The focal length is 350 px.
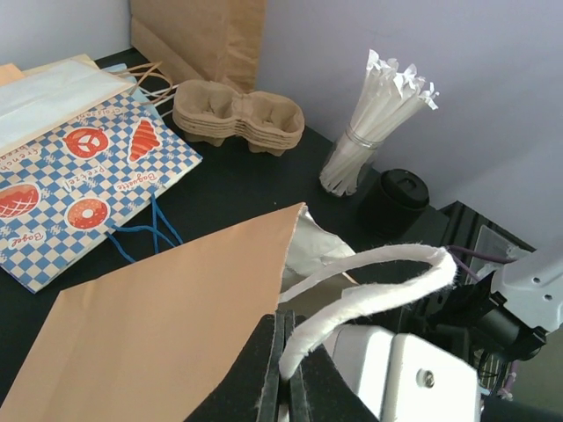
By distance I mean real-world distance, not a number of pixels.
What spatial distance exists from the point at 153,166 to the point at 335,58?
39.2 cm

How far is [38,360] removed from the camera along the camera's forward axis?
307mm

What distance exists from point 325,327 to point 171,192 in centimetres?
47.4

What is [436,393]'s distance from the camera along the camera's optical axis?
0.344ft

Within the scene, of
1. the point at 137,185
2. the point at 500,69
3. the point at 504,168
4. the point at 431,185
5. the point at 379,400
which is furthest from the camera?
the point at 431,185

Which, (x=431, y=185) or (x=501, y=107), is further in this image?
(x=431, y=185)

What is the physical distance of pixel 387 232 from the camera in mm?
566

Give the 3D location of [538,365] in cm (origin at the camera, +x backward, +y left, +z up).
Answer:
(-50.5, -37.9, -22.6)

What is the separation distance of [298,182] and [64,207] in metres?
0.348

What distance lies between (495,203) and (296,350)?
0.705 m

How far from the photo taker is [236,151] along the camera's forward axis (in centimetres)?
60.3

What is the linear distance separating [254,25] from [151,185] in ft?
1.061

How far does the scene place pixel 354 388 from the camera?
101 millimetres

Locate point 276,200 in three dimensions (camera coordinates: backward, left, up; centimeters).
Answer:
(-56.0, 1.0, 2.1)

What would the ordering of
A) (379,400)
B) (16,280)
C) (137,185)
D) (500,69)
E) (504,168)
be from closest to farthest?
(379,400) → (16,280) → (137,185) → (500,69) → (504,168)

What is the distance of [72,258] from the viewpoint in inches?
15.56

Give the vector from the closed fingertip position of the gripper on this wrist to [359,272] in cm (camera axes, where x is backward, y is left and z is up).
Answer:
(-42.3, -11.4, -5.6)

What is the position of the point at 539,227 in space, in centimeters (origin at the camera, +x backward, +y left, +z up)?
(-63.0, -47.4, -2.7)

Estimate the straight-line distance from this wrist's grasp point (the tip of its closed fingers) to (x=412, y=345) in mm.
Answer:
42

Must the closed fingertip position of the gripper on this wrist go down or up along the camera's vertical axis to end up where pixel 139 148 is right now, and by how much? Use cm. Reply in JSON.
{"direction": "up", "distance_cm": 12.6}

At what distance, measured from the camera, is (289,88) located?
731mm

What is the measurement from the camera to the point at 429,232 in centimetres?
61.1

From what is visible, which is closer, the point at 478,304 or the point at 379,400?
the point at 379,400

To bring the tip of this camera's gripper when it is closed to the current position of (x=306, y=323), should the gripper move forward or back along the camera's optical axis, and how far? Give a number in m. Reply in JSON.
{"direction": "back", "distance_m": 0.018}

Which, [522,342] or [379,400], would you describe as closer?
[379,400]

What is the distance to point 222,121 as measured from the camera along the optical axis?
53.5cm

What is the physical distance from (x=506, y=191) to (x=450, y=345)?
0.581 meters
